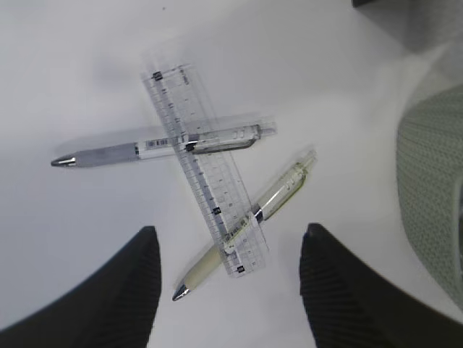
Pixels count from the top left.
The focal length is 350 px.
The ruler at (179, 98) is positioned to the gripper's left.
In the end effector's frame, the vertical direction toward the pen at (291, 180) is down.
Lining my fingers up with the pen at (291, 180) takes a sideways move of 4.8 centimeters right.
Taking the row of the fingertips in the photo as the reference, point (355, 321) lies below it.
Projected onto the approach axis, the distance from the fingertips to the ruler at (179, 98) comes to 13.6 centimeters.
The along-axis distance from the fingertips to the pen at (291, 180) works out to 12.7 centimeters.
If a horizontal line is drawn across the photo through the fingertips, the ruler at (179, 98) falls above it.
